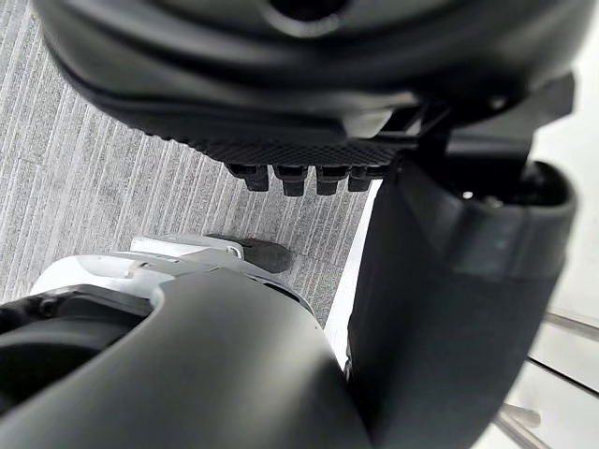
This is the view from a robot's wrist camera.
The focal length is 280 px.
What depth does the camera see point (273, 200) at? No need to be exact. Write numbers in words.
Fifty-eight centimetres
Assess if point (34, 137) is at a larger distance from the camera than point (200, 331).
Yes
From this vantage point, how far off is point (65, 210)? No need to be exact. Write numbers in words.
Fifty-three centimetres
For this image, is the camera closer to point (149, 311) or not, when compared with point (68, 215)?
Yes
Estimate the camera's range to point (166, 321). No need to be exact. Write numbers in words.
Seven centimetres
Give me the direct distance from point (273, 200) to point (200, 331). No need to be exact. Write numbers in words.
Fifty-three centimetres
